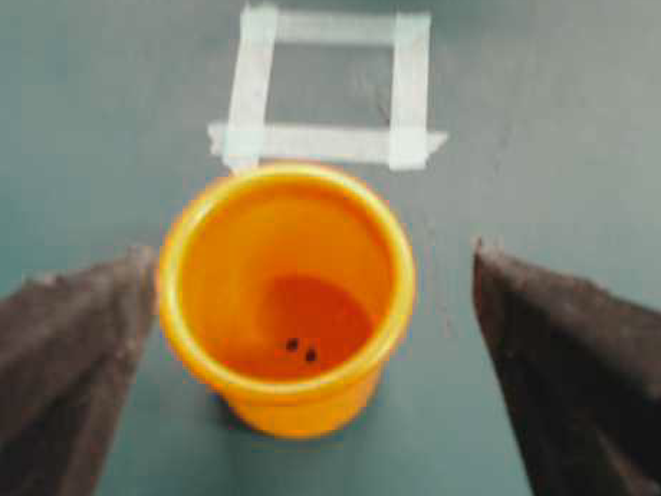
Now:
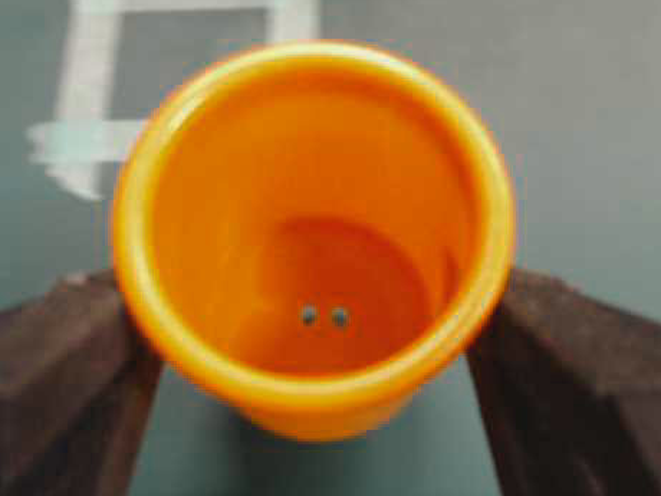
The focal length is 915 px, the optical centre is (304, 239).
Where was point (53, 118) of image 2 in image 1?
[227, 119]
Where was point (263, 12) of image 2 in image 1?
[389, 50]
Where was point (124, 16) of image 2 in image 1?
[277, 44]
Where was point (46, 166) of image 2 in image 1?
[222, 156]
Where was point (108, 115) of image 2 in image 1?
[266, 120]
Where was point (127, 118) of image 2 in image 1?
[281, 123]
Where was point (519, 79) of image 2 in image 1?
[587, 117]
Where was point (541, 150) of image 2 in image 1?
[601, 172]
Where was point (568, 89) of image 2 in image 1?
[625, 127]
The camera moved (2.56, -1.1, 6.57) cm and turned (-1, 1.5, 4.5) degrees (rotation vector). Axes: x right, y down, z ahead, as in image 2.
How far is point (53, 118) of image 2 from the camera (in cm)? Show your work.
In image 1: (227, 119)
Lens distortion: small
With the camera's turn undone = (227, 119) rotated by (1, -1.5, -4.5) degrees = (193, 110)
Disparity in x = 193 - 53 = 140 px
Pixels from centre = 193 - 304 = -111 px
Depth = (focal length · move right - pixels from centre · move ahead) / disparity = (915 · 2.56 - (-111) · 6.57) / 140 = (2342.4 - (-729.27)) / 140 = 3071.67 / 140 = 21.9 cm
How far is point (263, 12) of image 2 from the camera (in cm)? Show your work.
In image 1: (389, 50)
Lens distortion: small
With the camera's turn undone = (389, 50) rotated by (1, -1.5, -4.5) degrees = (349, 29)
Disparity in x = 349 - 263 = 86 px
Pixels from centre = 349 - 304 = 45 px
Depth = (focal length · move right - pixels from centre · move ahead) / disparity = (915 · 2.56 - 45 · 6.57) / 86 = (2342.4 - 295.65) / 86 = 2046.75 / 86 = 23.8 cm
